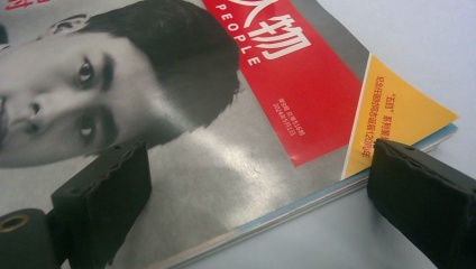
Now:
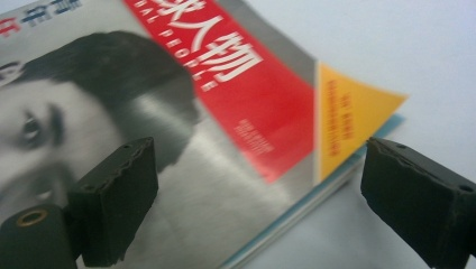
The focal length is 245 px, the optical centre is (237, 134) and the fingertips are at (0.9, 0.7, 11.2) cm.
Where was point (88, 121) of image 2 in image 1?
[134, 74]
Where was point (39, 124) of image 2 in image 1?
[93, 70]
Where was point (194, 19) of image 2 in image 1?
out of view
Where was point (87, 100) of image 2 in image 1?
[137, 55]
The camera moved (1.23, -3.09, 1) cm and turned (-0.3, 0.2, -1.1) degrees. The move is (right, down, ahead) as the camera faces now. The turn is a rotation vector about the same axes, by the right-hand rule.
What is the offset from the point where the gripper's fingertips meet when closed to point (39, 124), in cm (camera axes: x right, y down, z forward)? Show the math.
In image 1: (93, 70)
Lens distortion: small
Corrected for the turn = (93, 70) rotated by (0.3, -0.2, 1.1) degrees = (93, 66)
Shift in y = 66 − 124 = -58 px
Pixels from centre = 66 − 134 = -68 px
Depth = (focal length × move down − pixels from centre × move ahead) / shift = (245 × (-3.09) − (-68) × 1) / (-58) = (-757.05 − (-68)) / (-58) = -689.05 / (-58) = 11.9 cm
Right of the camera = (x − centre x) × depth / focal length = (39 − 237) × 11.9 / 245 = -9.6 cm
Down from the camera = (y − centre y) × depth / focal length = (124 − 134) × 11.9 / 245 = -0.5 cm
Offset = (right, down, depth) − fingertips = (-9.6, -0.5, 11.9) − (0.9, 0.7, 11.2) = (-10.5, -1.2, 0.7) cm
Between the fingers? no
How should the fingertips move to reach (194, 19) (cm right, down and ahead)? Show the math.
In image 1: out of view, so can't triangulate
Depth by eye ≈ 15.8 cm
Right of the camera = (x − centre x) × depth / focal length = (194 − 237) × 15.8 / 245 = -2.8 cm
Down from the camera = (y − centre y) × depth / focal length = (19 − 134) × 15.8 / 245 = -7.4 cm
Offset = (right, down, depth) − fingertips = (-2.8, -7.4, 15.8) − (0.9, 0.7, 11.2) = (-3.7, -8.1, 4.6) cm
Between the fingers? no
